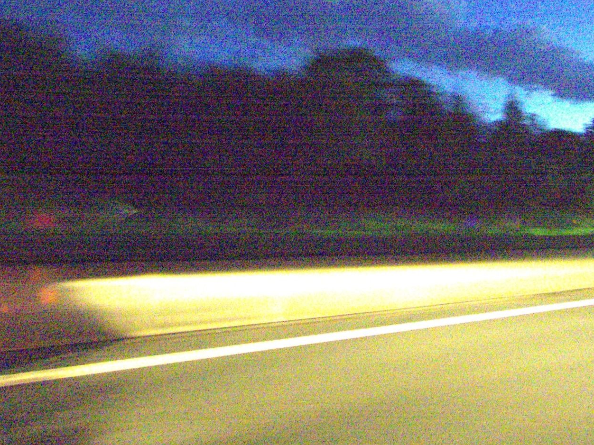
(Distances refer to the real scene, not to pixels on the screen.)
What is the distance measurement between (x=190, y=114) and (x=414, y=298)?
90.9 feet

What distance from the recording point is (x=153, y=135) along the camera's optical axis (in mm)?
29656

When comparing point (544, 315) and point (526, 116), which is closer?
point (544, 315)

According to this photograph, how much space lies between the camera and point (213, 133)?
31145 millimetres

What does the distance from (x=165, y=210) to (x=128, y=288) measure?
22922 mm

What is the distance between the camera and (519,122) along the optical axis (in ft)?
176

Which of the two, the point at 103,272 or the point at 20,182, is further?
the point at 20,182

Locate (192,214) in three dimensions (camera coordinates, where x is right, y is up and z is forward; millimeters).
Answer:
(-6243, 483, 28690)

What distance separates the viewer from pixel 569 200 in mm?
46954

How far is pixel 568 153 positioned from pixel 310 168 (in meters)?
39.1

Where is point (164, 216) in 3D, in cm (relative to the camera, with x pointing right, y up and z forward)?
(-755, 33, 2760)

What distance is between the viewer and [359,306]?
23.6 ft

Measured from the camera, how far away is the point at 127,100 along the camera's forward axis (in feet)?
100

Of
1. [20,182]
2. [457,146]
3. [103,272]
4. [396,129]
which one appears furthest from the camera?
[457,146]

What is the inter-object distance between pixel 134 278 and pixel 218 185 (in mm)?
25290

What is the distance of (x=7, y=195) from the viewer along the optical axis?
25412 mm

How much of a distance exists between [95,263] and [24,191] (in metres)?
23.2

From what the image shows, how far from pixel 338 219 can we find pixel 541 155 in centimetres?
2799

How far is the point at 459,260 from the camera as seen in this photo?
8.41 meters

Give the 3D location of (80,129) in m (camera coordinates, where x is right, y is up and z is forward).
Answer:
(-12.36, 5.16, 27.74)

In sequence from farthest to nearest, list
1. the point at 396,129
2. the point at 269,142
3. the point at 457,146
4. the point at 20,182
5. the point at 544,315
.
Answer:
the point at 457,146 → the point at 396,129 → the point at 269,142 → the point at 20,182 → the point at 544,315

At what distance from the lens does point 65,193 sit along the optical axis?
2682 cm

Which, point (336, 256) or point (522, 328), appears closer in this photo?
point (522, 328)
